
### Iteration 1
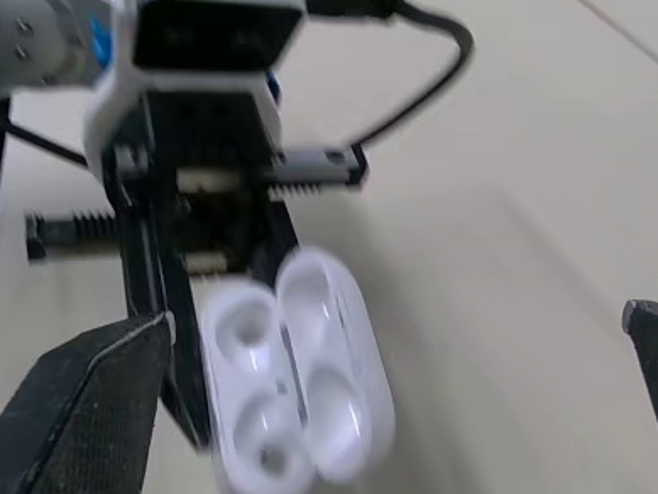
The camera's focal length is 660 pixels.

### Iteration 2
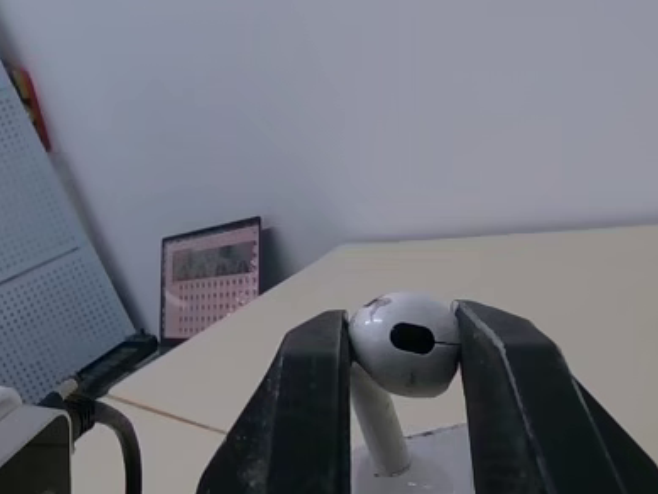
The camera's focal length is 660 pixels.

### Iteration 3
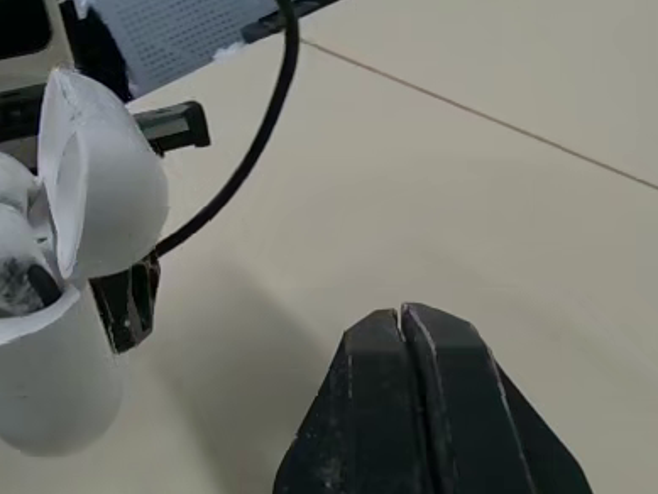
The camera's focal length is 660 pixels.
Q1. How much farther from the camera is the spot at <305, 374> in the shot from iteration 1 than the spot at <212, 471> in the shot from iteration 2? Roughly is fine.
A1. 68 millimeters

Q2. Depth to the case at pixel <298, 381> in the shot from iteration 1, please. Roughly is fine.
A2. 134 millimeters

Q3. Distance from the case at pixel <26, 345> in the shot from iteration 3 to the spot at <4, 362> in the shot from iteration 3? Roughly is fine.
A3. 4 millimeters

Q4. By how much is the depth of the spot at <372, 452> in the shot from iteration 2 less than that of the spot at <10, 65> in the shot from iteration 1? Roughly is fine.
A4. 130 millimeters

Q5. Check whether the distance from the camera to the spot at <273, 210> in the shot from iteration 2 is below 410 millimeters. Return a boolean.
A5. false

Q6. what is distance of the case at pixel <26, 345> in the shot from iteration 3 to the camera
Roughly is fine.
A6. 95 millimeters

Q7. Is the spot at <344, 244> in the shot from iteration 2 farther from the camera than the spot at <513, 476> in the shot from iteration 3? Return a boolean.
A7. true

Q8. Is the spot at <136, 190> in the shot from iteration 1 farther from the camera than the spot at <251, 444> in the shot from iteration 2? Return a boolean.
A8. true

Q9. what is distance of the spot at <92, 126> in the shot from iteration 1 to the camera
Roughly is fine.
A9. 198 millimeters

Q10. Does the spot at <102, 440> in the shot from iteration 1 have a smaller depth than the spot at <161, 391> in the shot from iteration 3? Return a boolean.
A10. true

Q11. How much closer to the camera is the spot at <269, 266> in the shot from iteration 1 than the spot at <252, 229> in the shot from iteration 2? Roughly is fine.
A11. 840 millimeters

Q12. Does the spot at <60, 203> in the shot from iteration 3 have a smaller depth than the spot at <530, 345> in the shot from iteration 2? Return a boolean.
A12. false

